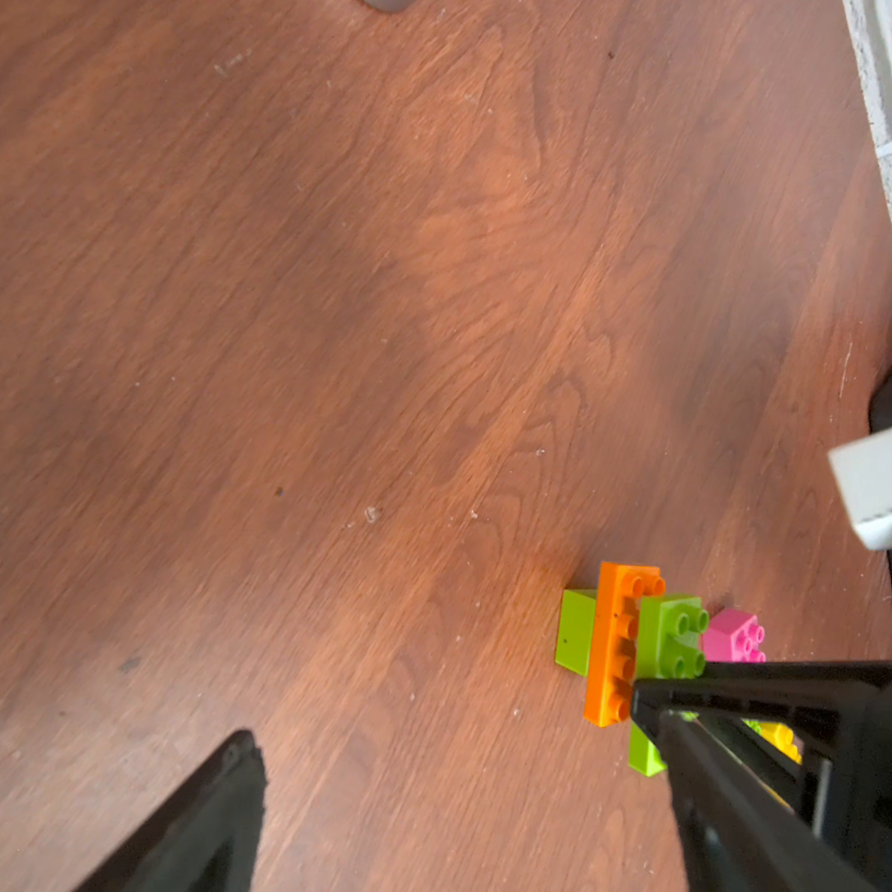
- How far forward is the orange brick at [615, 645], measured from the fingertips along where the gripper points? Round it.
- Looks like 9 cm.
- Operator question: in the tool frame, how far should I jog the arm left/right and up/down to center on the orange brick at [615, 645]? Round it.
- Move 6 cm right and 8 cm down.
